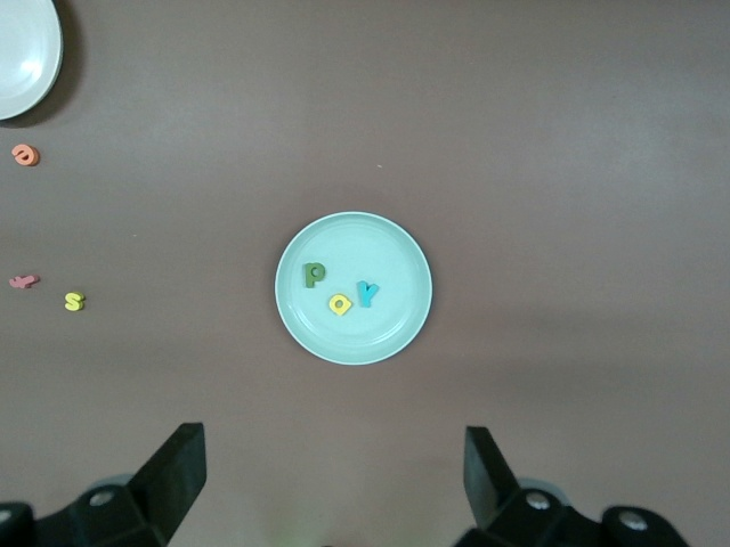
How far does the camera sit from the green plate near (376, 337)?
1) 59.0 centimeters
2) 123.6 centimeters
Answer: 1
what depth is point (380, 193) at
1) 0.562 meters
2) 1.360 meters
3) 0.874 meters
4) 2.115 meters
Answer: 1
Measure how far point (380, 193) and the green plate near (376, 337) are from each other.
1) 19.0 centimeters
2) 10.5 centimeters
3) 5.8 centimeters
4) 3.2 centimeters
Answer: 1
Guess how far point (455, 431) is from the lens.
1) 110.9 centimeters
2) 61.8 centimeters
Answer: 2
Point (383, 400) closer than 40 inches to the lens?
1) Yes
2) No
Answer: 1
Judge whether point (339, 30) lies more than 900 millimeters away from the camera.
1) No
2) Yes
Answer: 1
